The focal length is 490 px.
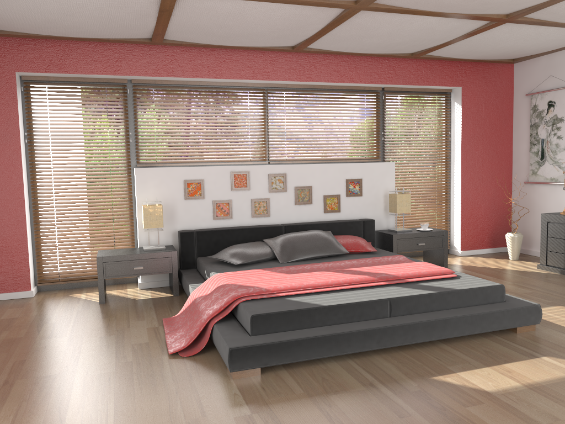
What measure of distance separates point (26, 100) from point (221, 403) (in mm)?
3738

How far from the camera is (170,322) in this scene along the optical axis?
12.1 ft

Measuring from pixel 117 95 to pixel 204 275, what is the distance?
207 cm

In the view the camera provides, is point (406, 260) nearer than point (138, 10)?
No

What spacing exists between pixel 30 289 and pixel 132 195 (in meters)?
1.30

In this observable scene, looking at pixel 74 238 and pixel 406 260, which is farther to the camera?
pixel 74 238

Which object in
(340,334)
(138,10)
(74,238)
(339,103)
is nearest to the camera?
(340,334)

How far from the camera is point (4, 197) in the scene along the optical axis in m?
4.53

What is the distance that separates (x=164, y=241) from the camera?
492 cm

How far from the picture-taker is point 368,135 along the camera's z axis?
19.5 ft

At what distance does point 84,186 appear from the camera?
16.1ft

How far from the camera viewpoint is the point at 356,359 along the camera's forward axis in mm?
2946

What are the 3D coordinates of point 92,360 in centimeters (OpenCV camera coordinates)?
(-118, 92, 304)

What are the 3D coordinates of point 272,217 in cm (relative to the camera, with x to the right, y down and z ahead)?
(-10, 6, 527)

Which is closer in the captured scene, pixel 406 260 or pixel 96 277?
pixel 406 260

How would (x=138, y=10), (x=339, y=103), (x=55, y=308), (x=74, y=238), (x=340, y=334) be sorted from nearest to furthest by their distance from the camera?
(x=340, y=334) < (x=138, y=10) < (x=55, y=308) < (x=74, y=238) < (x=339, y=103)

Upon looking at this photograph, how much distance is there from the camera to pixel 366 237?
543 centimetres

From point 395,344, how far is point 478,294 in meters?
0.78

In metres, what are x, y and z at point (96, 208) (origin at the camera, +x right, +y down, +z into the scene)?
(-1.89, -0.04, 4.96)

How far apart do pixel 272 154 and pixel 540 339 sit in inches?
131

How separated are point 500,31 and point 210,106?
116 inches

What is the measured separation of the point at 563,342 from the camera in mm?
3149

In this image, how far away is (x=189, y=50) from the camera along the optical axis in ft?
16.3
